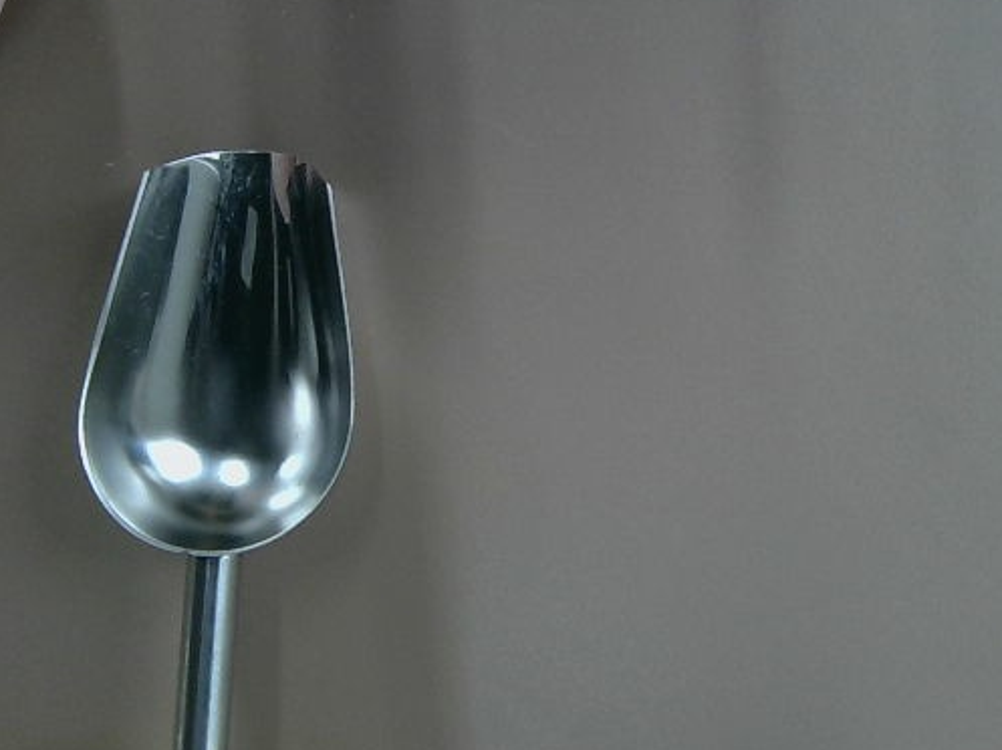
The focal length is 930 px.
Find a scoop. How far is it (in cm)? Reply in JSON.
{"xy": [218, 378], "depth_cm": 33.8}
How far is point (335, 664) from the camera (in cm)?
38.1
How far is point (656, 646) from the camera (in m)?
0.376
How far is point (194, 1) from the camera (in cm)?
35.6
